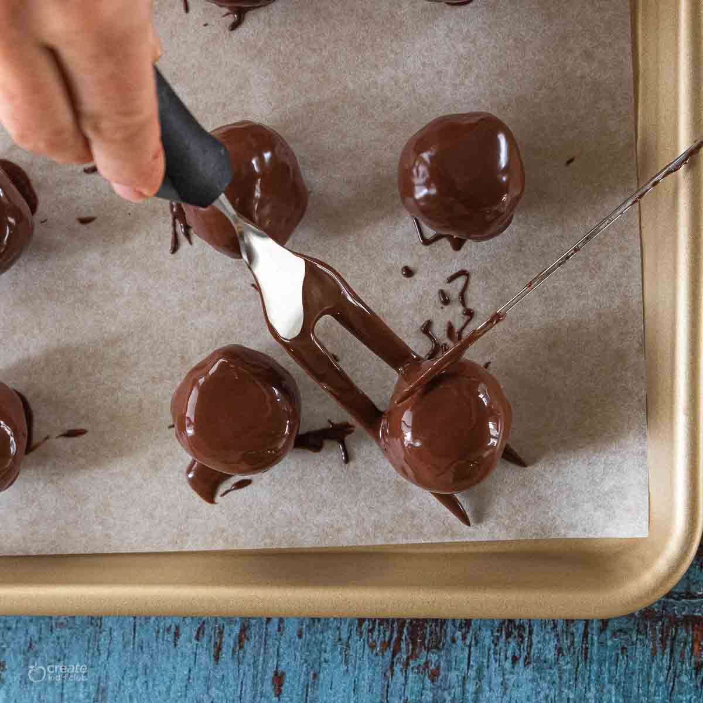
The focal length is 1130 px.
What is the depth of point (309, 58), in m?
0.313
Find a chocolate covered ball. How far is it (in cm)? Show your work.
Location: (254, 187)
Opposite edges: (231, 255), (274, 131)
Size in pixels = sqrt((274 - 231)^2 + (255 - 131)^2) = 131 px
True size: about 3.4 cm
Distance from the camera = focal length * true size / size in pixels = 1130 * 3.4 / 131 = 29.3 cm
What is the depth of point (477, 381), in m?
0.285
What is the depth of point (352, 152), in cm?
31.3
